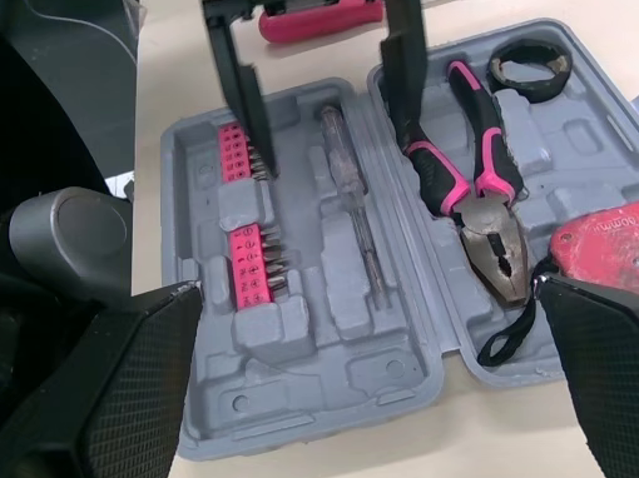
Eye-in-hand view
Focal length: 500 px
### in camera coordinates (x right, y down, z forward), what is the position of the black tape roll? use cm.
[11.5, -11.5, 28.3]

